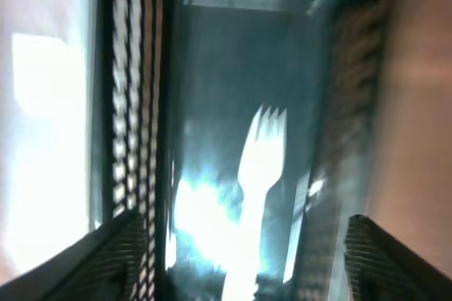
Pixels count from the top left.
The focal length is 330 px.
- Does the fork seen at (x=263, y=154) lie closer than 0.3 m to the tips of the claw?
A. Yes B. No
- A.
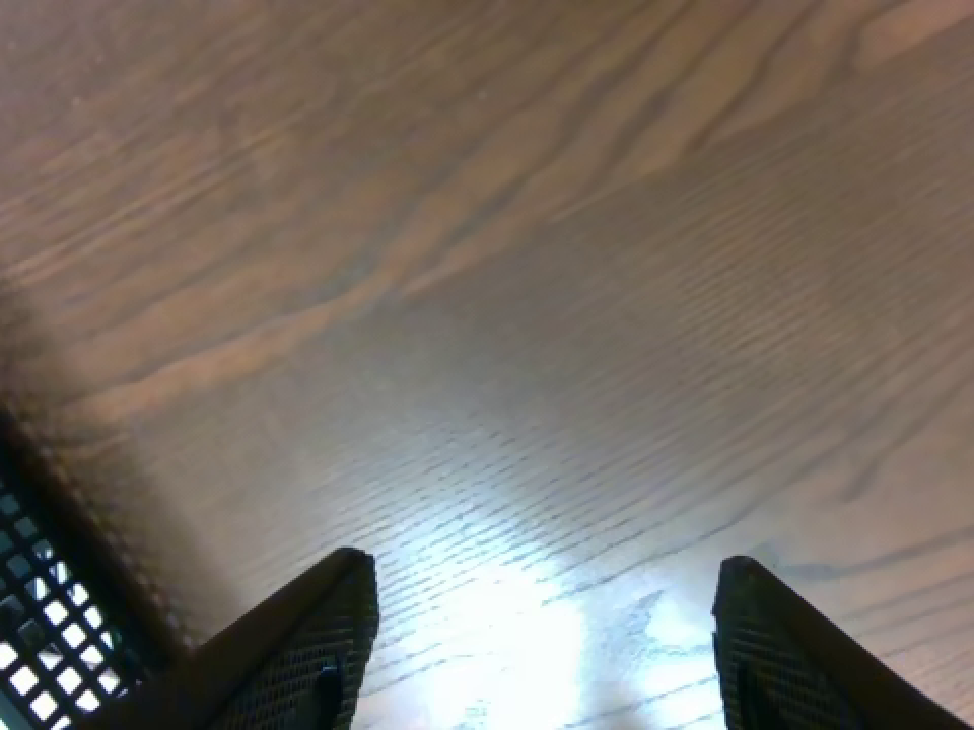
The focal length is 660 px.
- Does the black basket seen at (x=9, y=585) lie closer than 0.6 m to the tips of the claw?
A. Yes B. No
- A.
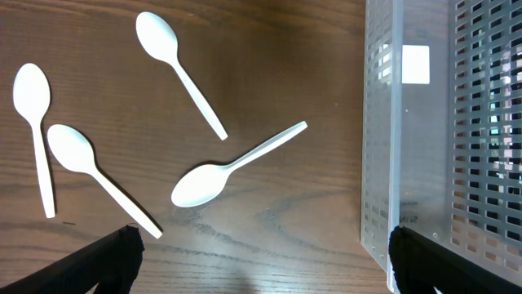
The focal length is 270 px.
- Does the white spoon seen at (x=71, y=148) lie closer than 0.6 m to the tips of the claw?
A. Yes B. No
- A.
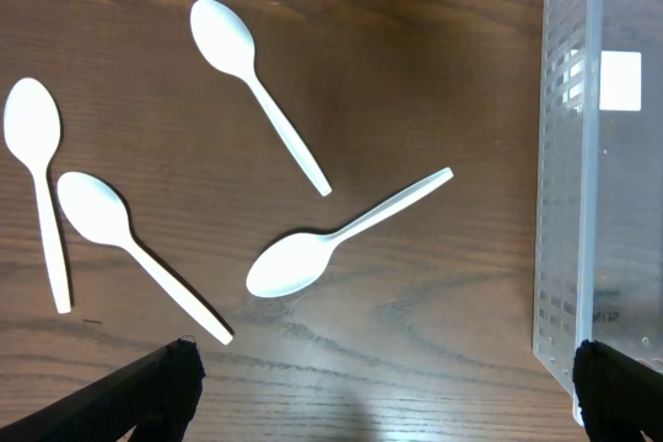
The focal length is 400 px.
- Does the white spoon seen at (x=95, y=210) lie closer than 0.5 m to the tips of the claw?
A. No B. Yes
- B.
